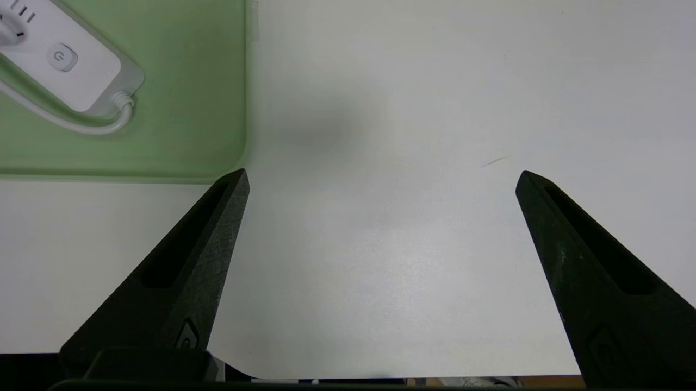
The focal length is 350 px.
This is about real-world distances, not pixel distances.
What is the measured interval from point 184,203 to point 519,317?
11.71 inches

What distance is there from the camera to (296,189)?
285mm

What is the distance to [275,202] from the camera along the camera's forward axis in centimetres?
28.5

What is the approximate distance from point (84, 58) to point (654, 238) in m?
0.47

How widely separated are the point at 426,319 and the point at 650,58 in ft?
0.94

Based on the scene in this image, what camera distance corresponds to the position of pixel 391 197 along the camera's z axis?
0.29 meters

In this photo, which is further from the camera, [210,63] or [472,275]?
[472,275]

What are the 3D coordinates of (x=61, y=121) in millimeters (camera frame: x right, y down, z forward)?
(-205, -54, 247)

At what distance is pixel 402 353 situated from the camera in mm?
302

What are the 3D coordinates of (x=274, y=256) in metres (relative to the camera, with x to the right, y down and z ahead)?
(-0.062, 0.048, 0.289)

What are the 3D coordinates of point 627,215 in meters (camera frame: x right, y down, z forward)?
(0.238, 0.016, 0.301)

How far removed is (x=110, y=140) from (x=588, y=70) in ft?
1.28

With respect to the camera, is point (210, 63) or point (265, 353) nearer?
point (210, 63)

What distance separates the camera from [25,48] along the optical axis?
0.23 meters

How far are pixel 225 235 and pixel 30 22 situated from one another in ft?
0.84

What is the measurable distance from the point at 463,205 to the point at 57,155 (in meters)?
0.32

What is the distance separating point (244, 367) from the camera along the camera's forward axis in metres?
0.30

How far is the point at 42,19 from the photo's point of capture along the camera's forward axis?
23.4 centimetres

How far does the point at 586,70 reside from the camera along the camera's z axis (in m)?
0.29

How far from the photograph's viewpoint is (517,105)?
289mm

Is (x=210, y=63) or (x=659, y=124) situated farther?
(x=659, y=124)
